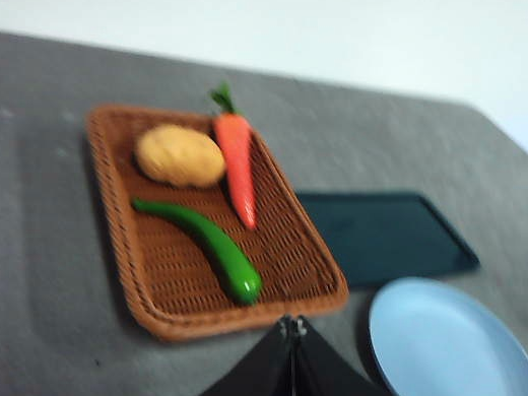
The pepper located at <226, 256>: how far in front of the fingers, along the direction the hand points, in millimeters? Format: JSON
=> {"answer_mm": 276}
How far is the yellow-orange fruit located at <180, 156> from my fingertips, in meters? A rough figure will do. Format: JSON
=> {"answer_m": 0.38}
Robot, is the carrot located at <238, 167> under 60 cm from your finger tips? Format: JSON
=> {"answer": true}
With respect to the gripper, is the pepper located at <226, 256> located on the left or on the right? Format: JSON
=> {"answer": "left"}
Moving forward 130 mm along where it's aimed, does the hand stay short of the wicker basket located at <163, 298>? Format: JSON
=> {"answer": true}
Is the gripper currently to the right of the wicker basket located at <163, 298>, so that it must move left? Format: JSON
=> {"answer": true}
